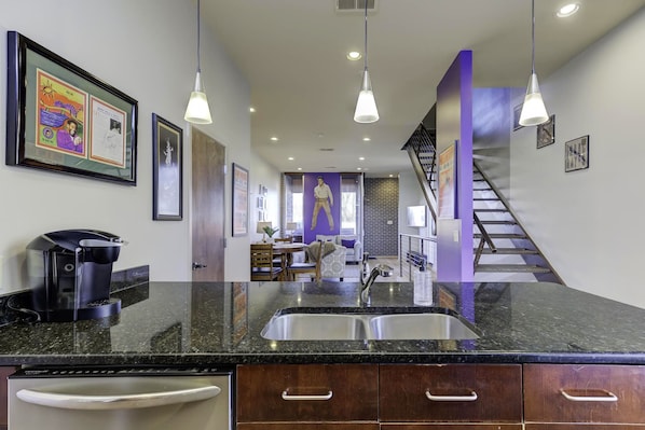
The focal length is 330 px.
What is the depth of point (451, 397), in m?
0.870
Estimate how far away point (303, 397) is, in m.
0.874
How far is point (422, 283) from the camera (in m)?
1.454
